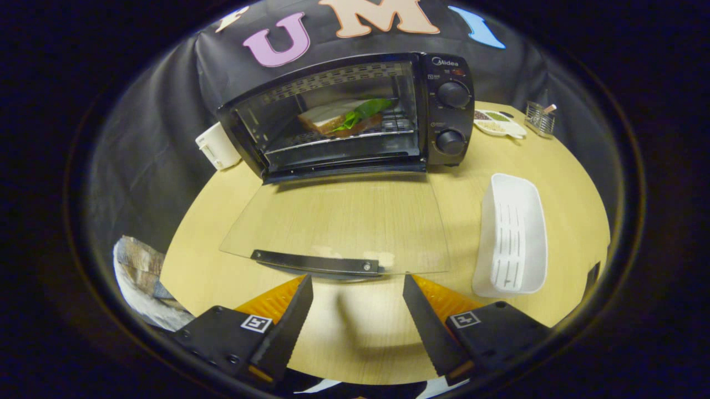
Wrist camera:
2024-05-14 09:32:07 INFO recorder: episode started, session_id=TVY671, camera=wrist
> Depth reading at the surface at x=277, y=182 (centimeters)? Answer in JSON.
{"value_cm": 27.8}
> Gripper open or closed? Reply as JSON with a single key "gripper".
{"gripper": "open"}
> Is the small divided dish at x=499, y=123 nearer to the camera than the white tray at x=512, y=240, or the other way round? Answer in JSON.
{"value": "white tray"}
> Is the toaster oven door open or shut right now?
The toaster oven door is open, folded down toward the gripper.
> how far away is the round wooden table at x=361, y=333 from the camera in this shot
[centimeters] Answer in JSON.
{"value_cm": 14.3}
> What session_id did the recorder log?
The recorder logged session_id TVY671.
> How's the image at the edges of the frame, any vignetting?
Yes, the fisheye view fades to black around the edges and corners.
